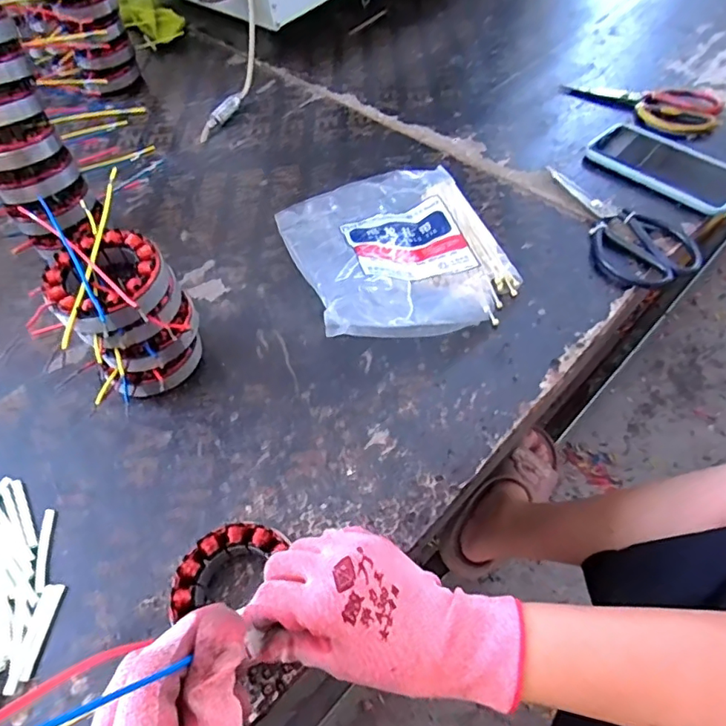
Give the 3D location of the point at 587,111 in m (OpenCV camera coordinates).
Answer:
(0.291, -0.326, 0.679)

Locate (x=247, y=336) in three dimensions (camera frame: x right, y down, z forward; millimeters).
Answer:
(-112, -25, 506)

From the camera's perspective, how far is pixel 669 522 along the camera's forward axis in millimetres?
473

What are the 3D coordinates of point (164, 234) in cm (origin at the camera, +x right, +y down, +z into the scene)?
(-22.9, -14.8, 60.3)

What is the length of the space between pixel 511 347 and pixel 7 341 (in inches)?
19.32

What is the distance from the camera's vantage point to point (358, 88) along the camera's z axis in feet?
2.440

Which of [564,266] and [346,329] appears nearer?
[346,329]

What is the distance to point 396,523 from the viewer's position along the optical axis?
38.7 cm

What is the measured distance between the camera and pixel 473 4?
89.0cm

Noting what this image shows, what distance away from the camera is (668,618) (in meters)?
0.276

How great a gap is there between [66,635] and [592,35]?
1.008 meters

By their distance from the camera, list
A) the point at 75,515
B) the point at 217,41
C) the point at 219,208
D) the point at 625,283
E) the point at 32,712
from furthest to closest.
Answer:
the point at 217,41 > the point at 219,208 > the point at 625,283 > the point at 75,515 > the point at 32,712

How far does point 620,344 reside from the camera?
36.90 inches

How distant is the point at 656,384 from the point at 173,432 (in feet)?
3.114

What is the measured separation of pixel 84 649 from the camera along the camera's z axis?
35.3 cm

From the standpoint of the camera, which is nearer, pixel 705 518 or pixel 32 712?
pixel 32 712

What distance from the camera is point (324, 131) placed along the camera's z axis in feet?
2.279

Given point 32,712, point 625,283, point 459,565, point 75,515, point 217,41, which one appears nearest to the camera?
point 32,712

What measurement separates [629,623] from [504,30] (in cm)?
88.0

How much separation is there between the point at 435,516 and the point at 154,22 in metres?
0.904

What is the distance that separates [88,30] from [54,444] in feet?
1.969

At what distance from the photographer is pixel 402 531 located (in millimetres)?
384
